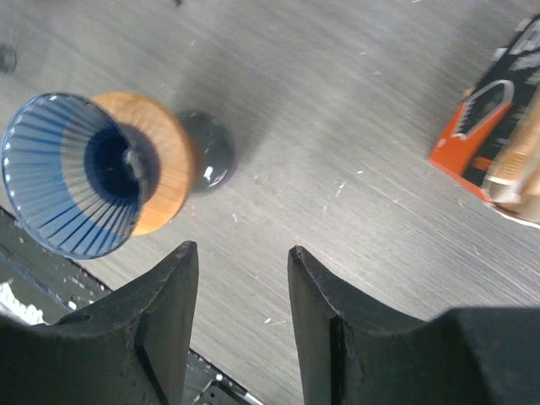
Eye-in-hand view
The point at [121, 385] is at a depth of 5.9 centimeters.
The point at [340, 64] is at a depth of 34.3 centimeters.
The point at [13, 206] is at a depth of 21.1 centimeters.
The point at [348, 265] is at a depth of 38.4 centimeters.
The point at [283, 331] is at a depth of 41.7 centimeters.
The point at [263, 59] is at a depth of 35.4 centimeters.
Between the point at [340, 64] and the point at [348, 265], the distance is 19.8 centimeters.
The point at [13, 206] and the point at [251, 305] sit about 27.1 centimeters from each other.
